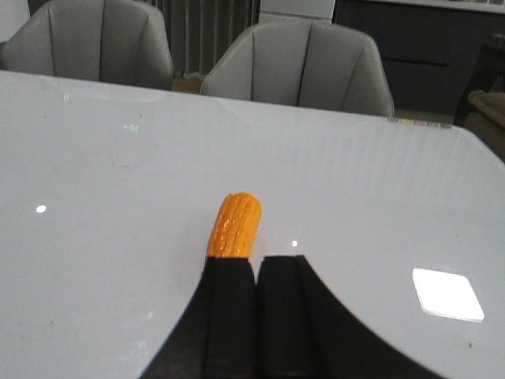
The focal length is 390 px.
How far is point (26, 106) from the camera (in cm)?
74.7
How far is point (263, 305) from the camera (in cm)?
9.3
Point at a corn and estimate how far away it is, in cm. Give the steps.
Position in the image: (234, 224)
Edges: (216, 221), (256, 233)
Apparent span = sqrt((256 - 216)^2 + (233 - 221)^2) = 42 px
Actual span: about 4.3 cm
Depth = focal length * actual span / apparent span = 390 * 4.3 / 42 = 39.9 cm
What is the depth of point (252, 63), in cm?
102.3
